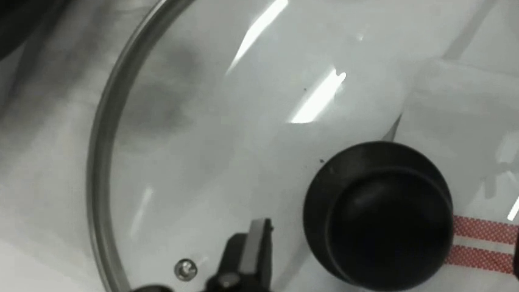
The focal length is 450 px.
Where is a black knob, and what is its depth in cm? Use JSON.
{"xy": [378, 206], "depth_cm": 15.8}
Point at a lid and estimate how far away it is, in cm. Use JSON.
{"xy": [292, 63], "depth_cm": 20.4}
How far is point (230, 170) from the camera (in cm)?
21.0
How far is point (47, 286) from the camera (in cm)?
21.3
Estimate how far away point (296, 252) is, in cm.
21.7
